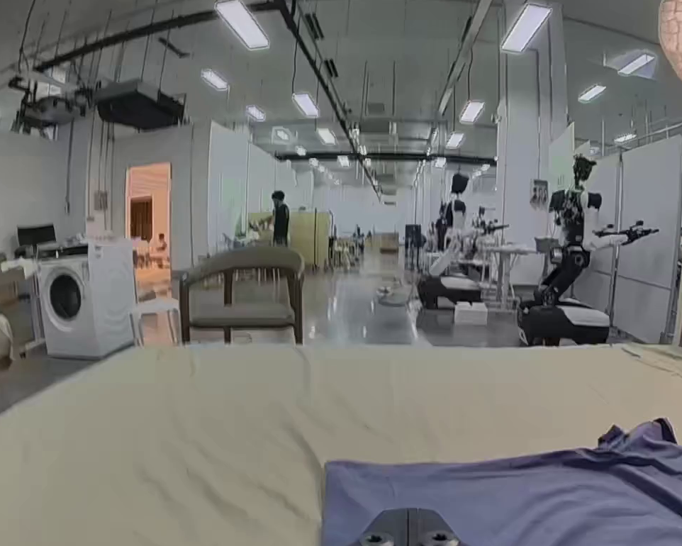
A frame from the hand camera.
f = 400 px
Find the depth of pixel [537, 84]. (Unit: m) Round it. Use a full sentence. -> The distance from the camera to pixel [537, 84] is 5.8 meters.
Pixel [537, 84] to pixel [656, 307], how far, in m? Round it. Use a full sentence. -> In the real scene, pixel [537, 84] and pixel [656, 307] are separated by 4.8 meters, point to point.
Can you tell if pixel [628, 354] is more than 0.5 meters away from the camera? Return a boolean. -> True
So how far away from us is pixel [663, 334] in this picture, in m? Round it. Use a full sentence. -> Along the camera's viewing axis, pixel [663, 334] is 2.4 meters out.
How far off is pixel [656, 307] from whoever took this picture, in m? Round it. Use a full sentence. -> The z-distance from the camera to pixel [656, 307] is 2.5 meters.
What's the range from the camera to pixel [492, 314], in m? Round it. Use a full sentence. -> Pixel [492, 314] appears at a camera distance of 4.0 meters.
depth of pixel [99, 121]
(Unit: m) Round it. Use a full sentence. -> The camera is separated from pixel [99, 121] by 7.1 meters.
